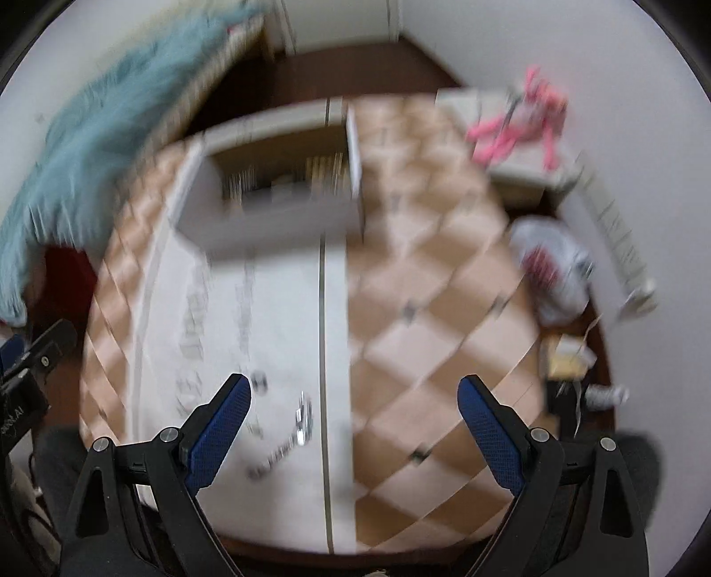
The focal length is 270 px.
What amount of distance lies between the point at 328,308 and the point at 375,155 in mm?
192

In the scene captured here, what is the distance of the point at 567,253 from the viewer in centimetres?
50.6

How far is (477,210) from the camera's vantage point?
0.247 meters

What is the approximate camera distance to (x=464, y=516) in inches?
6.05

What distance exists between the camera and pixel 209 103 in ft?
4.089

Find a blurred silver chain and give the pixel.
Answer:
[302,428]

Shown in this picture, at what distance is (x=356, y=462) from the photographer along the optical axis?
181mm

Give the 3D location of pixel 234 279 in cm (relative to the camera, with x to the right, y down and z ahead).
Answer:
(-11.3, -2.1, 24.5)

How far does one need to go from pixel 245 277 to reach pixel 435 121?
0.318m

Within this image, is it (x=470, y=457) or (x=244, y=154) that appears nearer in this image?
(x=470, y=457)

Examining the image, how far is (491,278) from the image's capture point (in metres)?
0.220

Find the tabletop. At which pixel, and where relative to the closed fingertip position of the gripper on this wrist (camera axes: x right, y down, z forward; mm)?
(444, 320), offset (73, -22, 83)

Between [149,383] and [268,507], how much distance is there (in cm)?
16.9

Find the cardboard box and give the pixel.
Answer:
(276, 195)

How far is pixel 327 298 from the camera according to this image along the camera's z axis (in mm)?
229

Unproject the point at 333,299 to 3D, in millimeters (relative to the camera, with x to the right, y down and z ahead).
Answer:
(-16, -2, 228)

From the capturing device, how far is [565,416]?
0.499m

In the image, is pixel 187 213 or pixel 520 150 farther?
pixel 520 150

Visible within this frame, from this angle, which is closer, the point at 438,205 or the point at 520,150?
the point at 438,205

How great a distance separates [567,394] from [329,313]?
2.241 feet
